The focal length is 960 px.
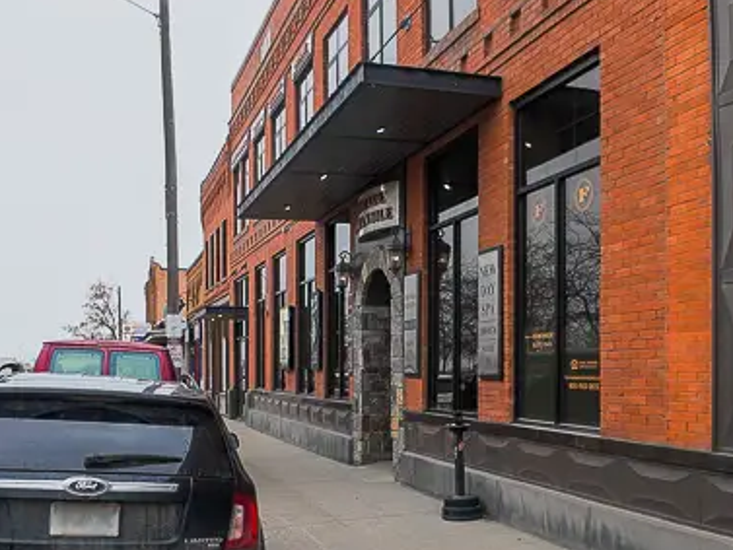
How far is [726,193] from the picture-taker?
6.42 meters

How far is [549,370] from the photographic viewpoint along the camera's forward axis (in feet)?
30.5

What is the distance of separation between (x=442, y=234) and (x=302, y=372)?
8372mm

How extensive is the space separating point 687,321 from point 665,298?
367 millimetres

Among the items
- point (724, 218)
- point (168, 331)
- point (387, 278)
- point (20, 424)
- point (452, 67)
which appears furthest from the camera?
point (168, 331)

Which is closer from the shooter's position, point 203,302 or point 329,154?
point 329,154

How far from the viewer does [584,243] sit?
871 centimetres

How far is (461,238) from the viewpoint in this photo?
11.7m

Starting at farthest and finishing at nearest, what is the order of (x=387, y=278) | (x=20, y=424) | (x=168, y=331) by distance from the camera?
(x=168, y=331) > (x=387, y=278) > (x=20, y=424)

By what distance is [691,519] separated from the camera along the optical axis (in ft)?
21.7

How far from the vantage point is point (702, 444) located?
6596 millimetres

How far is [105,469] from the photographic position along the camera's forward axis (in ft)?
15.0

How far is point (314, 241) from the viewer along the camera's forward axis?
19880 mm

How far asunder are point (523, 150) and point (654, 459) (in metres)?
4.10

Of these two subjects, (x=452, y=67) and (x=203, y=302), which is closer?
(x=452, y=67)

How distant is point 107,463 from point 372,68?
244 inches

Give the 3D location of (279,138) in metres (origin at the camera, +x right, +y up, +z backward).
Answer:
(-2.09, 3.28, -23.53)

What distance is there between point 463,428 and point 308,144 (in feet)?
15.1

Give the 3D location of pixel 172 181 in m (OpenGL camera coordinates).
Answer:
(-3.48, 1.67, -17.65)

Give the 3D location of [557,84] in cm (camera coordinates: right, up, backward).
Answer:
(188, 187, -941)

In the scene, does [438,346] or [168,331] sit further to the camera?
[168,331]

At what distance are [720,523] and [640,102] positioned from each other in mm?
3331

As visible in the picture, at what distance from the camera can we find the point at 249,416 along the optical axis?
2624cm
